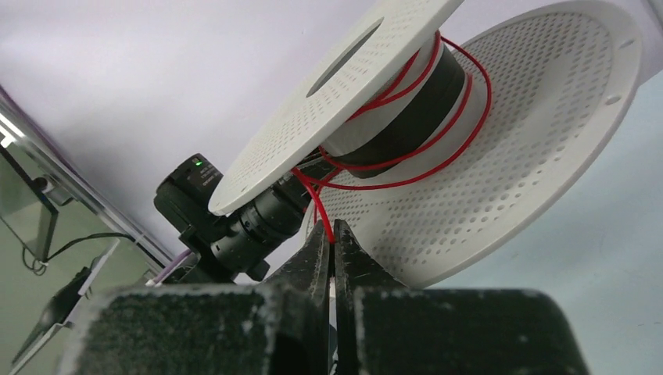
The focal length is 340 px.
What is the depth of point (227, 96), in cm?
63.8
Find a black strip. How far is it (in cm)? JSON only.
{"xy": [408, 130], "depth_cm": 15.5}
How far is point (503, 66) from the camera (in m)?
0.165
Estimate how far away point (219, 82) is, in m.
0.631
